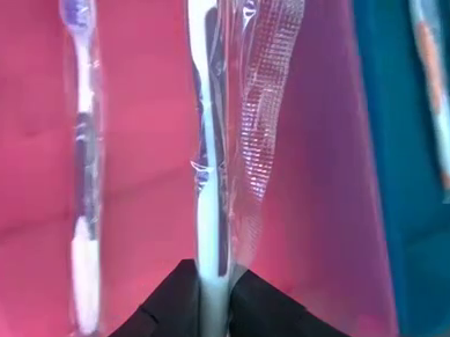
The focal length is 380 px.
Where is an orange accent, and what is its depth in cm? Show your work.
Location: (429, 52)
Edges: (422, 22), (440, 104)
Span in pixels = √((440 − 422)² + (104 − 22)²) = 84 px
True span ≈ 5.5 cm
Distance from the camera = focal length × true span ÷ span in pixels = 380 × 5.5 ÷ 84 = 24.9 cm
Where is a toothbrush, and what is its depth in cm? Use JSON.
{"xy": [87, 178], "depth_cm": 18.7}
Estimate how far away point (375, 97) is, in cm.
16.4
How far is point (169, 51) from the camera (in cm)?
19.1
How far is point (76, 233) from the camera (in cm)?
18.7
